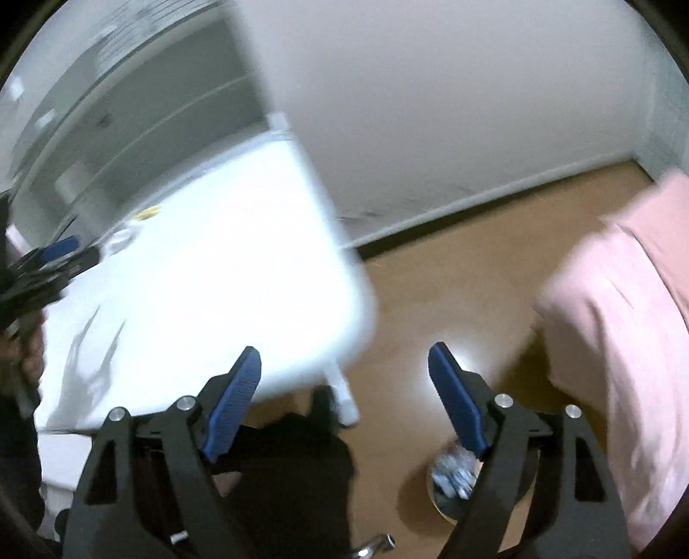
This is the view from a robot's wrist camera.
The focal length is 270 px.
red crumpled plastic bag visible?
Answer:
no
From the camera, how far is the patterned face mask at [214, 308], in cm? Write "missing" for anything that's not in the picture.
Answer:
missing
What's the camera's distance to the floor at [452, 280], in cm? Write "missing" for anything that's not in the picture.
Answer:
Maybe 90.8 centimeters.
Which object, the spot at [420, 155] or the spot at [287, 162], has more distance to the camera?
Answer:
It's the spot at [420, 155].
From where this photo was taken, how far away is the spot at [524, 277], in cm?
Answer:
The spot at [524, 277] sits about 83.8 centimeters away.
